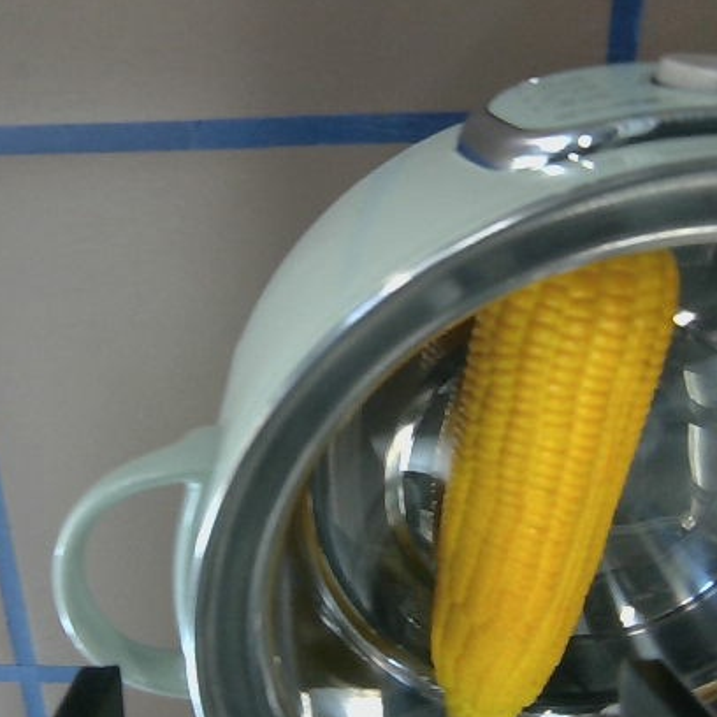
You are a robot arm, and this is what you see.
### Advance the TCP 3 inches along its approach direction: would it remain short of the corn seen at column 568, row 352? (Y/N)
N

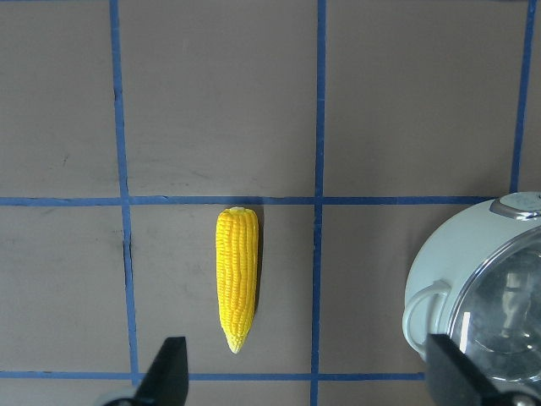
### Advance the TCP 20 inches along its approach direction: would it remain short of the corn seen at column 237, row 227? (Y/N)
N

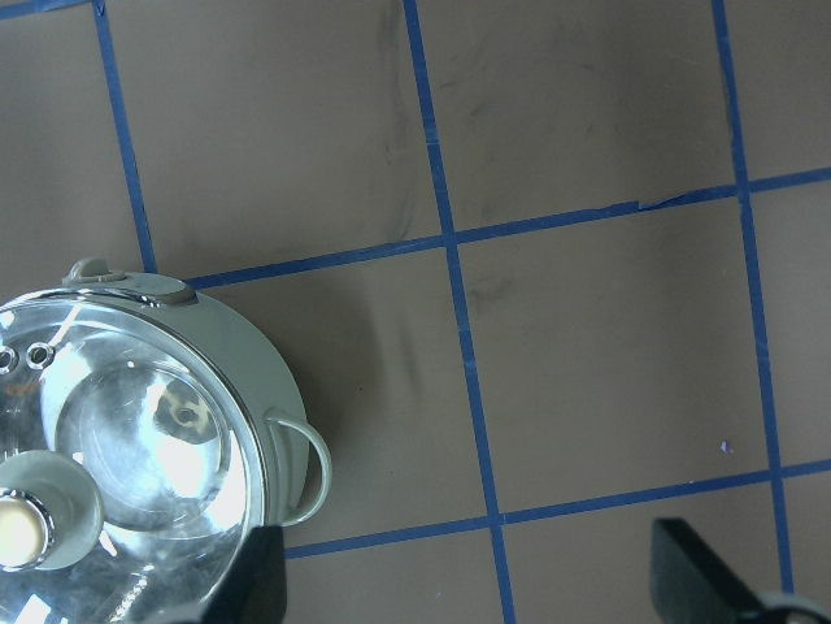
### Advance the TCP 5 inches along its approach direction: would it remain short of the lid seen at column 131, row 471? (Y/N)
Y

